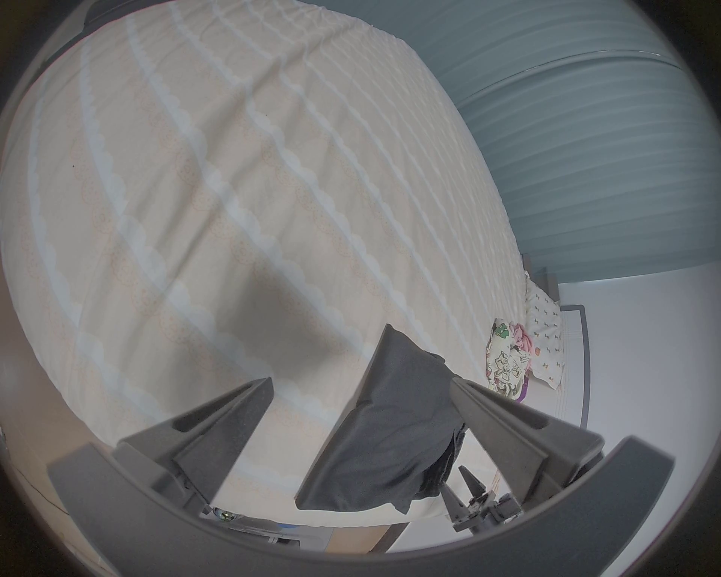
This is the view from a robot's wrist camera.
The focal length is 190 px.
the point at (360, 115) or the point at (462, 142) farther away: The point at (462, 142).
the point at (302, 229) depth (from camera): 6.7 in.
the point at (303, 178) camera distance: 6.8 in.
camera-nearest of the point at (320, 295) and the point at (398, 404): The point at (320, 295).
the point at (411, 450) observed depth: 8.4 in.
